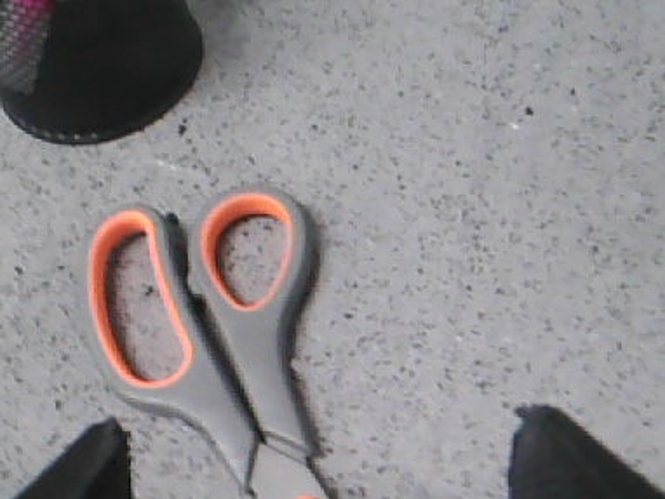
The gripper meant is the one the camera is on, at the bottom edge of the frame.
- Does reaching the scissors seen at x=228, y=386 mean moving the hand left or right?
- Left.
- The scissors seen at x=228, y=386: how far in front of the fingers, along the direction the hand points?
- 0.119 m.
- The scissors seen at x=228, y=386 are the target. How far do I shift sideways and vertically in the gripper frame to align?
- Left by 0.027 m, down by 0.054 m.
